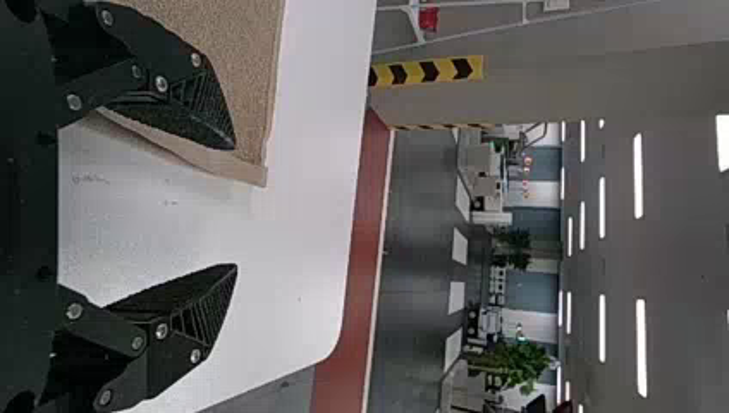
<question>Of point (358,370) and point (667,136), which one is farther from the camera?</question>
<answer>point (667,136)</answer>
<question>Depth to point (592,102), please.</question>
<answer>around 227 centimeters</answer>
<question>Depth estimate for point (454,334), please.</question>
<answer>around 698 centimeters</answer>
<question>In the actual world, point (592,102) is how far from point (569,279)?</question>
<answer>around 1084 centimeters</answer>
